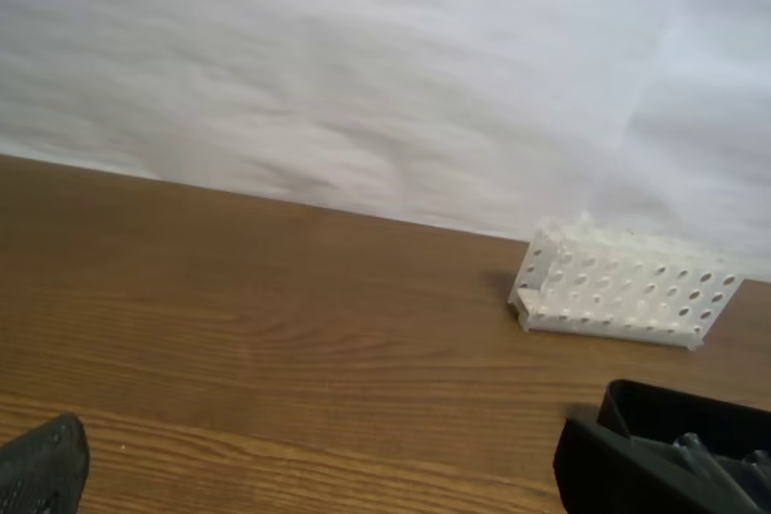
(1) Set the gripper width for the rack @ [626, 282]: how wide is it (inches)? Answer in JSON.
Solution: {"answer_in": 4.0}
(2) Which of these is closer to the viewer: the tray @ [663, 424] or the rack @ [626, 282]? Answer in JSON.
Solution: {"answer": "tray"}
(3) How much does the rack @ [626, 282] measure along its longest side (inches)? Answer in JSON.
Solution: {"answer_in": 7.5}
